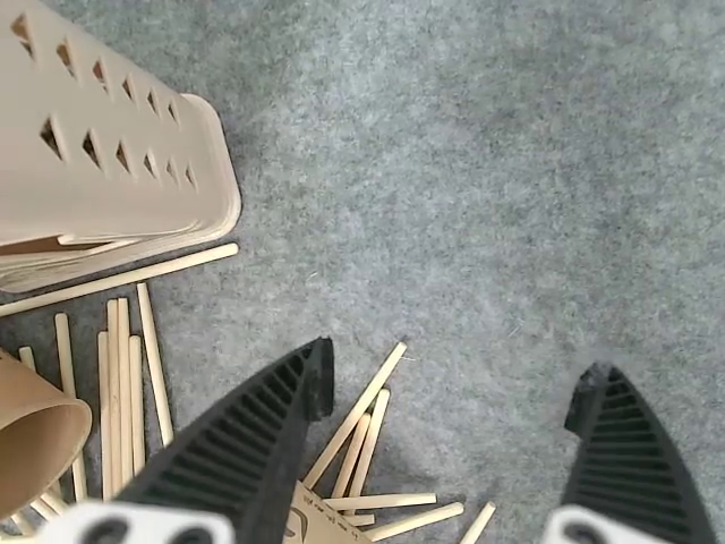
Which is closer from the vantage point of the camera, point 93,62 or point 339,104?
point 93,62

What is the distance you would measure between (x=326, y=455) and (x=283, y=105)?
0.568 ft

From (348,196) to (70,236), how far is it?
0.13m

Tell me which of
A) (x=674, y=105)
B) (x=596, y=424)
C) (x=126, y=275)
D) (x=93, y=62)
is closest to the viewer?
(x=596, y=424)

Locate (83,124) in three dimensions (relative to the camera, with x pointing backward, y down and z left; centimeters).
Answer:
(-14.3, -4.1, 8.1)

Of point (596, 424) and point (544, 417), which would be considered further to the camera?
point (544, 417)

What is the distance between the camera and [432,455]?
25.5cm

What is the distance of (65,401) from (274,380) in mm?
170

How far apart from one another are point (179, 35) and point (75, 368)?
17.8 centimetres

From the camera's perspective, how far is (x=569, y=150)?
0.774 feet

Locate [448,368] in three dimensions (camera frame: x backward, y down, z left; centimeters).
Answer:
(-25.0, 4.7, -3.6)

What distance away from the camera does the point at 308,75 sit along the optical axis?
246 millimetres

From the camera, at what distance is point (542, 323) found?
0.800ft

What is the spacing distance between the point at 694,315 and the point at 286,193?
201 millimetres

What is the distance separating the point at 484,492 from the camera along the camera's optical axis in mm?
254

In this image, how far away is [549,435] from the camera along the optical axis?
0.25m

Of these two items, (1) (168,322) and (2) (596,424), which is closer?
(2) (596,424)

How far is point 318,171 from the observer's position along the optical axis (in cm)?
24.9

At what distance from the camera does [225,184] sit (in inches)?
9.65

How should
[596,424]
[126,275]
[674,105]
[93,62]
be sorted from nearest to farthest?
1. [596,424]
2. [93,62]
3. [674,105]
4. [126,275]

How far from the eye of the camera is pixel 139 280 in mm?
262

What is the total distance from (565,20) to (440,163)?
0.08 m

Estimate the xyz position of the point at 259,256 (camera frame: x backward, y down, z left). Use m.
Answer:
(-0.255, -0.008, 0.057)
